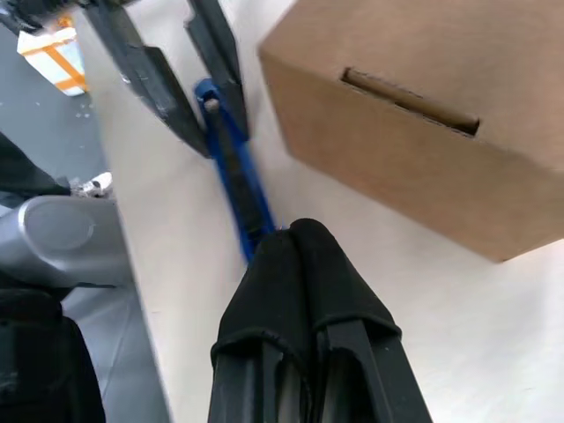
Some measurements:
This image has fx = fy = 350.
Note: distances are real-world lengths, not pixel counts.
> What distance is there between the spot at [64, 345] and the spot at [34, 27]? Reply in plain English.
About 262 mm.
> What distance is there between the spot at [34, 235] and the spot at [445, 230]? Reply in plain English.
About 331 mm.
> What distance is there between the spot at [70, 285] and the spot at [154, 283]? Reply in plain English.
About 242 mm.
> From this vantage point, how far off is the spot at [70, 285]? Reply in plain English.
Roughly 331 mm.
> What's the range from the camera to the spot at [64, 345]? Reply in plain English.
296 mm, roughly.
